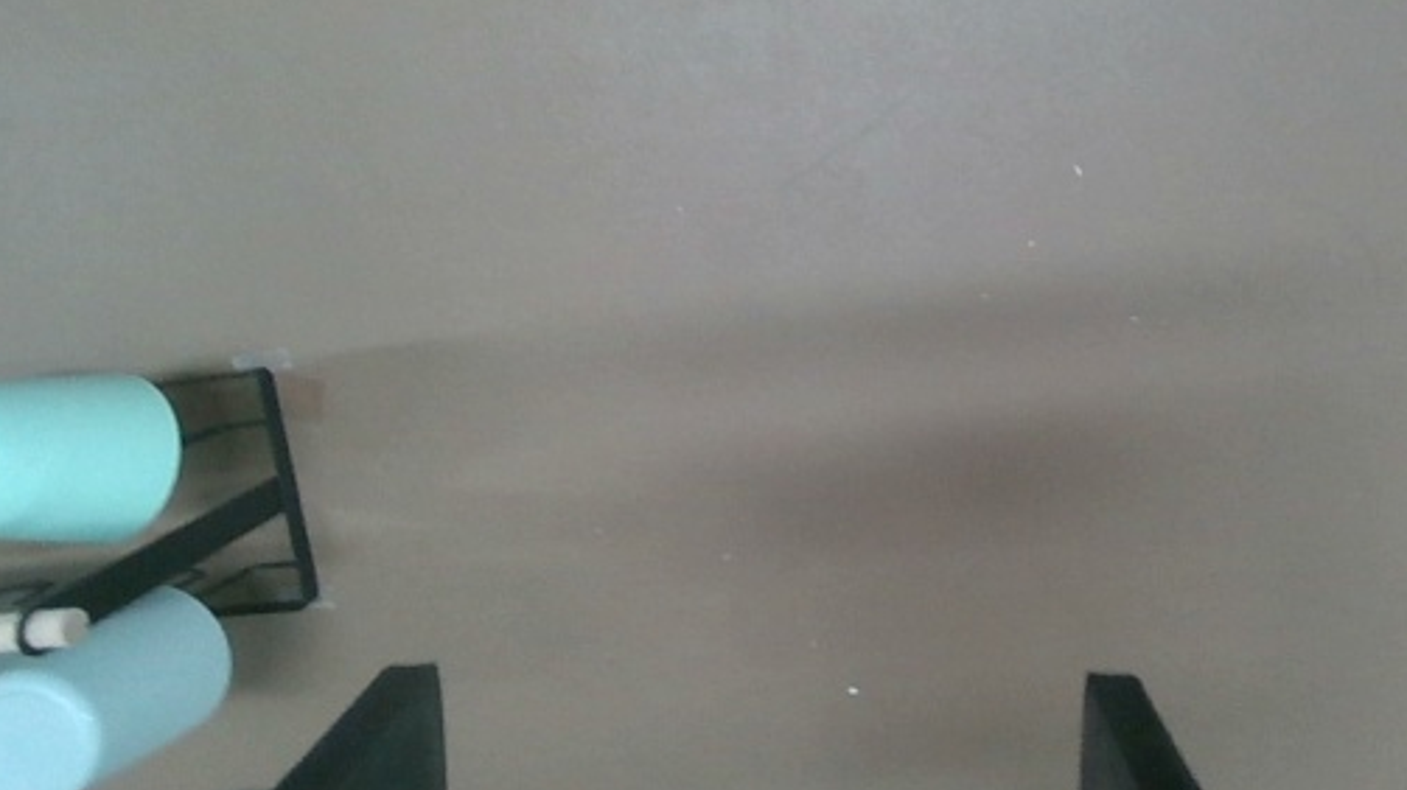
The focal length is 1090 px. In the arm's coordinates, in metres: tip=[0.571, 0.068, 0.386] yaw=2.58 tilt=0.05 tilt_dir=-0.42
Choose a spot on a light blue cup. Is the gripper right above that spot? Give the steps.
Light blue cup: at (63, 458)
Going straight down, the gripper lands at: (857, 323)
Offset right in the image ≈ -0.313 m
Offset up in the image ≈ -0.030 m
Image right, in the arm's axes = (cos(yaw), sin(yaw)) = (cos(2.58), sin(2.58)) = (-0.846, 0.533)
Image up, in the arm's axes = (-sin(yaw), cos(yaw)) = (-0.533, -0.846)
Move = offset right * image right + offset up * image up = -0.313 * (-0.846, 0.533) + (-0.030) * (-0.533, -0.846) = (0.281, -0.141) m
New position = tip + move = (0.571, 0.068) + (0.281, -0.141) = (0.852, -0.073) m
Distance to move = sqrt(0.281^2 + (-0.141)^2) = 0.314 m
Lined up (within 0.02 m)? 0.314 >= 0.02, so no
